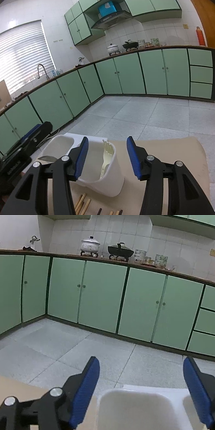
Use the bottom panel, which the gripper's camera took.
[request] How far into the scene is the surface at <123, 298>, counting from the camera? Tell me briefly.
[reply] In this image, the depth of the surface at <123, 298> is roughly 1592 millimeters.
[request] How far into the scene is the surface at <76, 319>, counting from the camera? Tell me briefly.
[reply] In this image, the depth of the surface at <76, 319> is roughly 1845 millimeters.
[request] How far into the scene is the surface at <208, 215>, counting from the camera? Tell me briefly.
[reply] In this image, the depth of the surface at <208, 215> is roughly 1151 millimeters.
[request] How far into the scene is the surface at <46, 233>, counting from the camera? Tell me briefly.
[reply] In this image, the depth of the surface at <46, 233> is roughly 2145 millimeters.
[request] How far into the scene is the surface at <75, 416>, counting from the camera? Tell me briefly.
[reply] In this image, the depth of the surface at <75, 416> is roughly 74 millimeters.
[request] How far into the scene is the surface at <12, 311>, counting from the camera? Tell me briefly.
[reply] In this image, the depth of the surface at <12, 311> is roughly 1411 millimeters.
